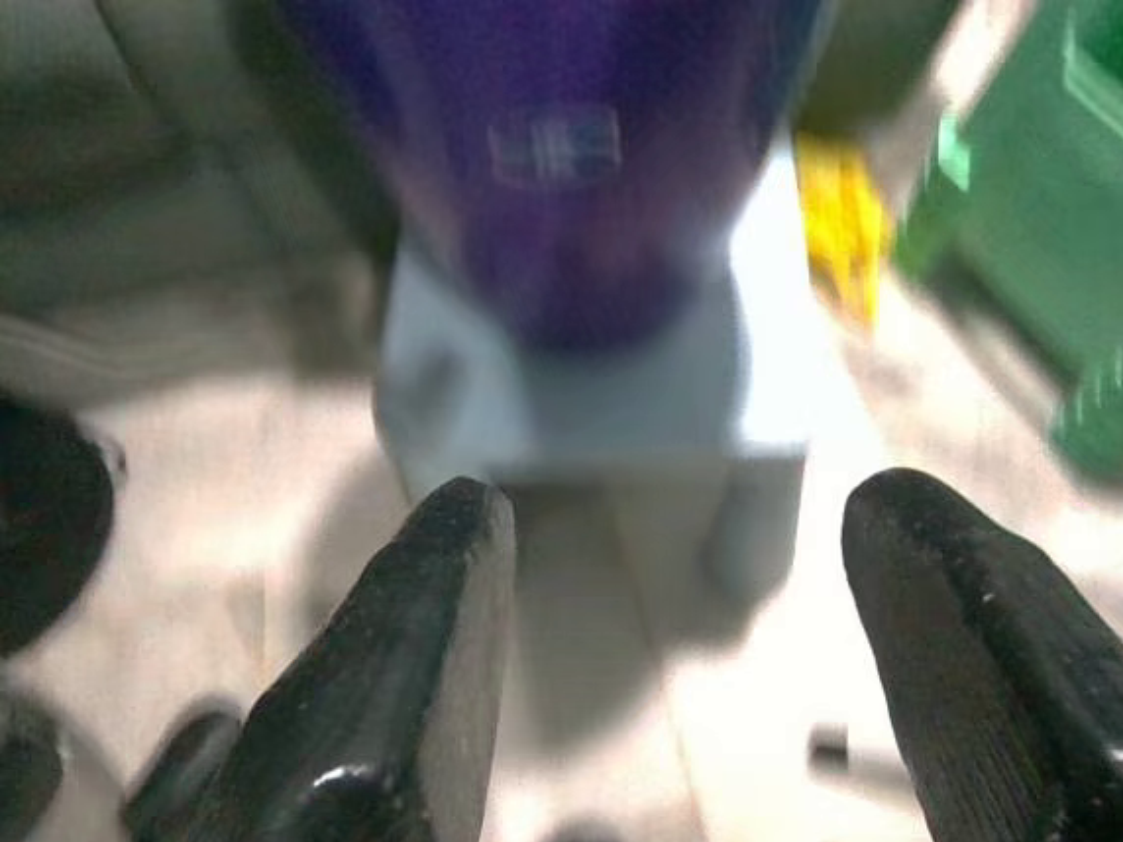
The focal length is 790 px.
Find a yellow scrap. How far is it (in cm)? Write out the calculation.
Location: (843, 210)
Edge pixels: (837, 143), (860, 328)
Size in pixels = sqrt((860 - 837)^2 + (328 - 143)^2) = 186 px
True size: about 21.1 cm
Depth = focal length * true size / size in pixels = 790 * 21.1 / 186 = 89.6 cm
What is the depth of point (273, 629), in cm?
76.0
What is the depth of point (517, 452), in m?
0.494
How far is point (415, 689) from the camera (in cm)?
6.1
